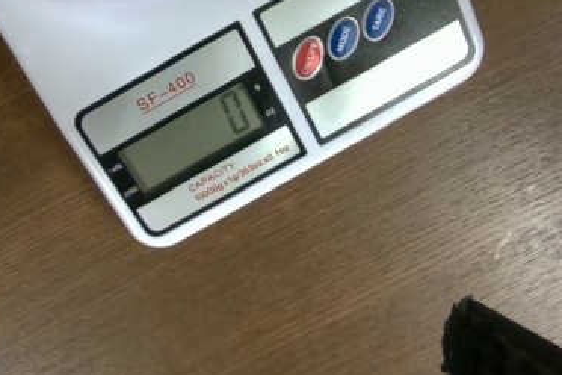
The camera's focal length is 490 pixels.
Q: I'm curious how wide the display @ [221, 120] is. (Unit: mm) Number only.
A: 17
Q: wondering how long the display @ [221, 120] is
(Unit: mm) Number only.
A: 52
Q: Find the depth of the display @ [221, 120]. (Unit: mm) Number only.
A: 180
